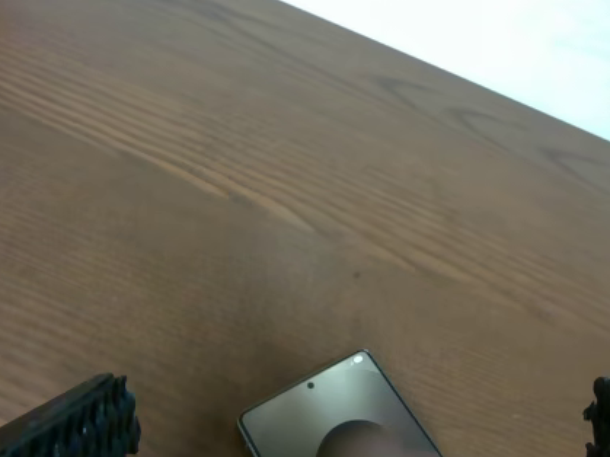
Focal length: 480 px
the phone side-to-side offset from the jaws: Left 0.6 in
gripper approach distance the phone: 3.4 in
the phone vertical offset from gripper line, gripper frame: Down 4.4 in
